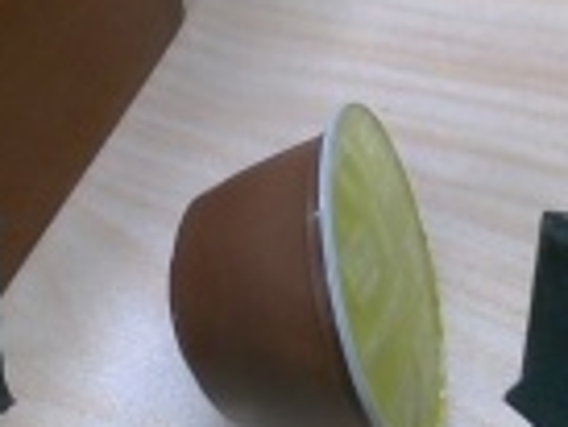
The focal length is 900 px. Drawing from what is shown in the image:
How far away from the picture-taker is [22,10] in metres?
0.150

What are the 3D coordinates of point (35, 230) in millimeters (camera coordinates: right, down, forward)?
(-51, 3, 179)

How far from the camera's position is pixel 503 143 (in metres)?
0.184

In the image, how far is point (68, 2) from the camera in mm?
162

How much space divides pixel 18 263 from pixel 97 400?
0.034m

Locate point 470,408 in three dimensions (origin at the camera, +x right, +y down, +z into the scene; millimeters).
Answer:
(31, 33, 158)

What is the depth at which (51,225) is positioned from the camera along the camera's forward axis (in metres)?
0.185

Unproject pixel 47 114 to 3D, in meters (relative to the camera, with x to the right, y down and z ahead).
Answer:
(-0.045, -0.019, 0.168)

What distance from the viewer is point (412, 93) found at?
0.631ft

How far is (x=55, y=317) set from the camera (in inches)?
6.86

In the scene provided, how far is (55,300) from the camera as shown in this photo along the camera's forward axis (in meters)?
0.176

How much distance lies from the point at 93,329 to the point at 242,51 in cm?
7.2

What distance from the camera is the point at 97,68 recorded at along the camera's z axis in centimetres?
18.0

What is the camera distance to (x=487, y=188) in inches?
7.06
